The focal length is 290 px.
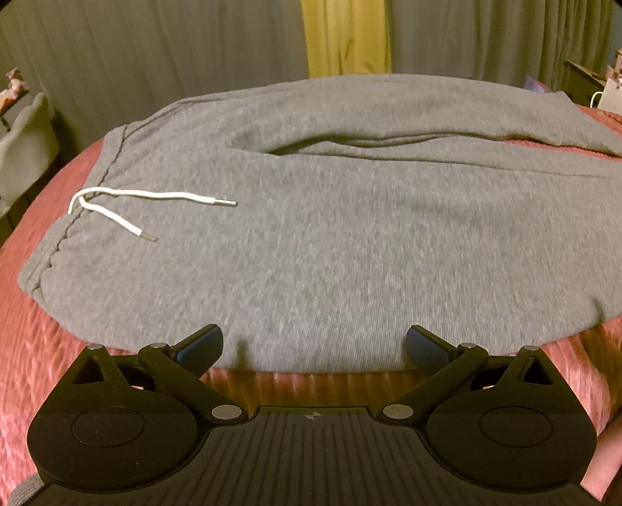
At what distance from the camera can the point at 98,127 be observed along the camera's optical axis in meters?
0.981

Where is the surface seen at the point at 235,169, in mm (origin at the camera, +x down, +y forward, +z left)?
(-98, 287, 81)

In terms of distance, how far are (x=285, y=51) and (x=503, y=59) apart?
3.202 feet

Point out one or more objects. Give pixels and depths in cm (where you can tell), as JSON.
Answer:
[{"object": "ribbed pink-red bedspread", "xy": [23, 350]}, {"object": "grey pants", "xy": [350, 241], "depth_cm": 22.3}, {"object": "white drawstring", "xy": [134, 193], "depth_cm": 28.7}, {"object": "waistband", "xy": [51, 253]}]

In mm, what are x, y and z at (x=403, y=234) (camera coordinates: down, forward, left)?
(-22, 218, -71)

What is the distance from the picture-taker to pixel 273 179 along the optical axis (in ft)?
0.898

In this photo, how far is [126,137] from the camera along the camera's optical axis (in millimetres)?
351

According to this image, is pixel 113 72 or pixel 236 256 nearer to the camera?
pixel 236 256

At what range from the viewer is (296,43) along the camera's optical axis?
2.868ft

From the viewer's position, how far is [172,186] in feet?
0.957

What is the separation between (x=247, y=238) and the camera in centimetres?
24.4

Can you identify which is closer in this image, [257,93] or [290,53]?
[257,93]

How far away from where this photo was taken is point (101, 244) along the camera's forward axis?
264mm

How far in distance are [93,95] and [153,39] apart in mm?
391

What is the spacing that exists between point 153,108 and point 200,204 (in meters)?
1.104

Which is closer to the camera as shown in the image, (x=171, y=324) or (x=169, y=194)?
(x=171, y=324)

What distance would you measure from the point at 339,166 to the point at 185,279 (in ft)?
0.587

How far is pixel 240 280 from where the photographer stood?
22.0 cm
